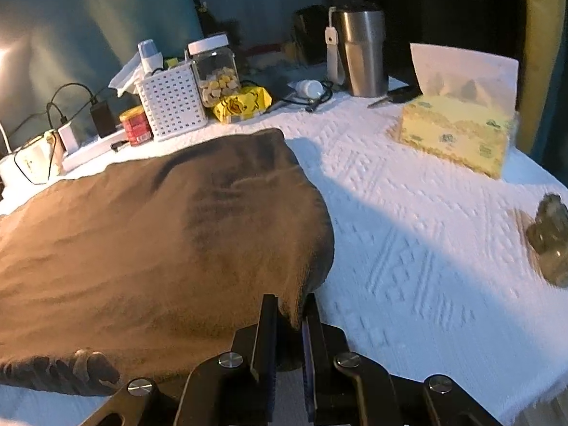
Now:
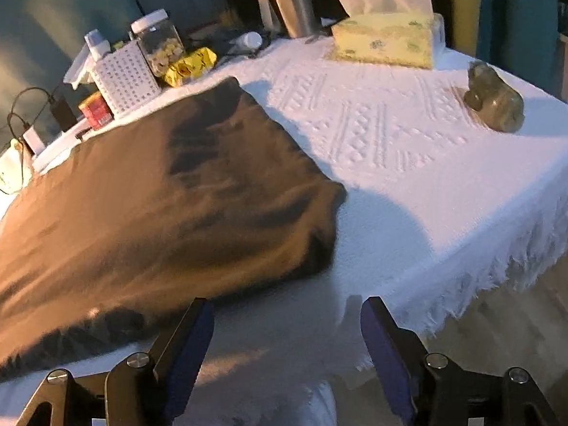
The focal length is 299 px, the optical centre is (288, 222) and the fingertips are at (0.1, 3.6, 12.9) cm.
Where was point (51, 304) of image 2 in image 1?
[51, 326]
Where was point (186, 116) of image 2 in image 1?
[224, 166]
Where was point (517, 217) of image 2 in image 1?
[541, 391]
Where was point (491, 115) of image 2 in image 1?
[551, 267]
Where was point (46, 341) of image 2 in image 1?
[36, 363]
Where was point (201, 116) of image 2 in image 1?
[239, 169]
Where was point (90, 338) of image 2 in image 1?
[73, 377]
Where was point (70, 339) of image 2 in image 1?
[57, 371]
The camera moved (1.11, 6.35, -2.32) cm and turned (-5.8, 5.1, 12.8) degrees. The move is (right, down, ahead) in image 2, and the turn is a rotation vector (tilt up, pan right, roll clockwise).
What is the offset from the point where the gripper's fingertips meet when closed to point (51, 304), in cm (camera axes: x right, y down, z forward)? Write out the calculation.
In image 1: (51, 326)
Lens distortion: too large to triangulate
Estimated depth ≈ 19.1 cm
Right of the camera ≈ -20.5 cm
Down from the camera ≈ 7.1 cm
Offset = (right, down, depth) − fingertips = (-20.5, 7.1, 19.1) − (0.1, 3.6, 12.9) = (-20.6, 3.5, 6.2) cm
Would the fingertips close on that exact spot? no
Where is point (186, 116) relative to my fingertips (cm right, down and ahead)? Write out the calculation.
In image 1: (224, 166)
Lens distortion: too large to triangulate
Estimated depth ≈ 29.2 cm
Right of the camera ≈ -10.9 cm
Down from the camera ≈ -11.3 cm
Offset = (right, down, depth) − fingertips = (-10.9, -11.3, 29.2) − (0.1, 3.6, 12.9) = (-11.0, -14.9, 16.3) cm
Would the fingertips close on that exact spot? no
